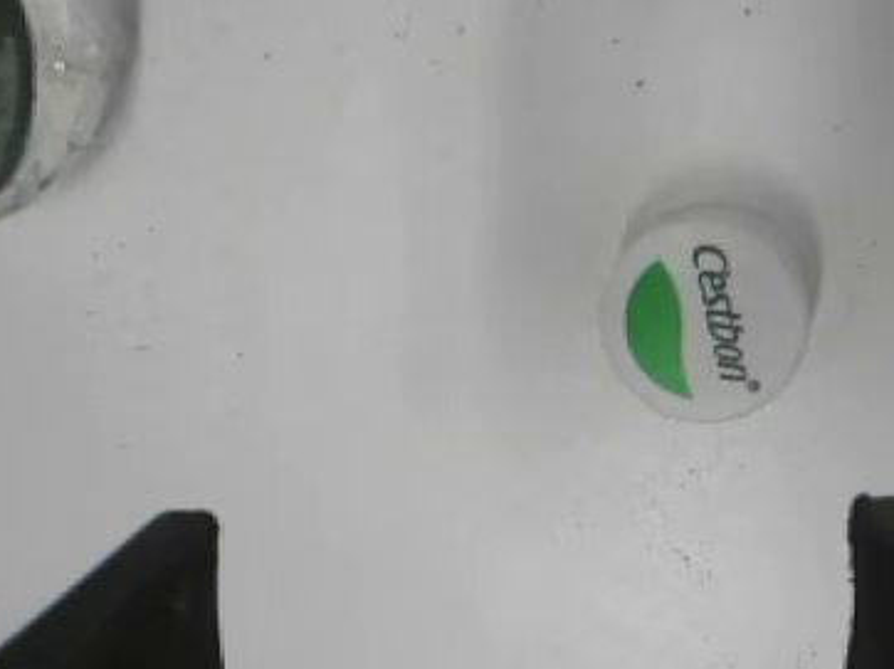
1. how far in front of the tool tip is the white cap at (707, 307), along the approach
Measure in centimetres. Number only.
5.9
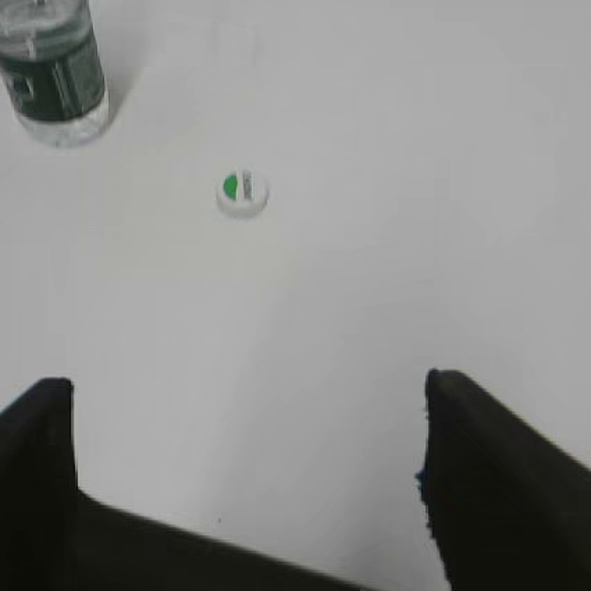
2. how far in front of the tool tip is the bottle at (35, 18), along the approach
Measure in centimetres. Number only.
28.2
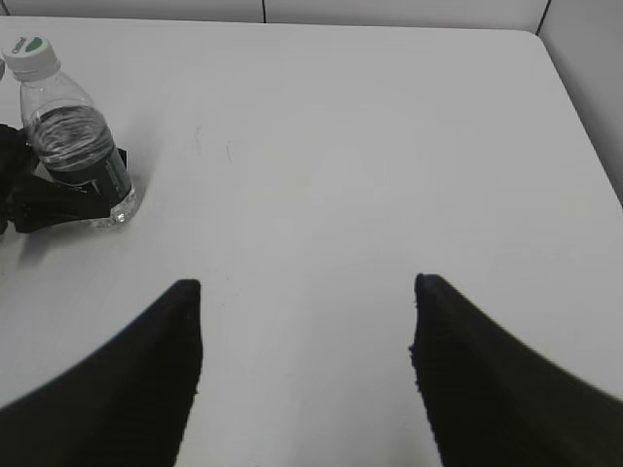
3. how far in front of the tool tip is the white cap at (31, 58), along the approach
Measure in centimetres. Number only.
25.9
